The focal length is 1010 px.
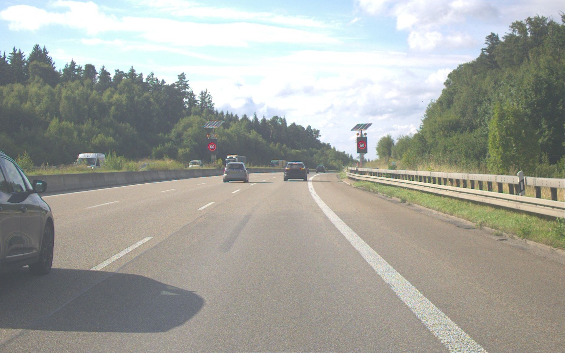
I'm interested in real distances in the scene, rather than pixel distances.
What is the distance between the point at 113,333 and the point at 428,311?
3.31 metres

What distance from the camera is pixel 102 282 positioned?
41.3 ft

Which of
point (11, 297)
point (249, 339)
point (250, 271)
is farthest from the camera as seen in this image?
point (250, 271)

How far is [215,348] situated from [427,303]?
348cm

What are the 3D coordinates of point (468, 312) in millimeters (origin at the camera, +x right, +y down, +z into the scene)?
(1929, 1425, 10352)

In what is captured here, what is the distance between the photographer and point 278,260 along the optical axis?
1551 cm

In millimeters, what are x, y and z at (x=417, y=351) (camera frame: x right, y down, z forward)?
(1118, 1448, 8240)

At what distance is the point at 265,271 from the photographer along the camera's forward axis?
13967mm

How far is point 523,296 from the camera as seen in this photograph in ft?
38.0

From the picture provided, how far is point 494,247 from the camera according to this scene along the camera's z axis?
60.6ft

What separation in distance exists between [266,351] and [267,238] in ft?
38.5

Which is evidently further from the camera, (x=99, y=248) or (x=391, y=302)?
(x=99, y=248)

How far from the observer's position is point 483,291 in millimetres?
11832

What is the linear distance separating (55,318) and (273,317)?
2.11 metres

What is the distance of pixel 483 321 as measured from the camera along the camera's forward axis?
31.7 feet

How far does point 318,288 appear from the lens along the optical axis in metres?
12.3

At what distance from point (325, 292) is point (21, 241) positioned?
11.5ft

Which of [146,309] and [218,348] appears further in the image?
[146,309]

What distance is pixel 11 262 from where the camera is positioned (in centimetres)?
1113

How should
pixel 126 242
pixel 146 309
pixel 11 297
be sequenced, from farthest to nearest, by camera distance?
pixel 126 242
pixel 11 297
pixel 146 309

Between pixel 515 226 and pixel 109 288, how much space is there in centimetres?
1176

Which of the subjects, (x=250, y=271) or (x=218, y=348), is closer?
(x=218, y=348)

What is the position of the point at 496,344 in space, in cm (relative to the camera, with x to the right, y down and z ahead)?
(182, 143, 850)
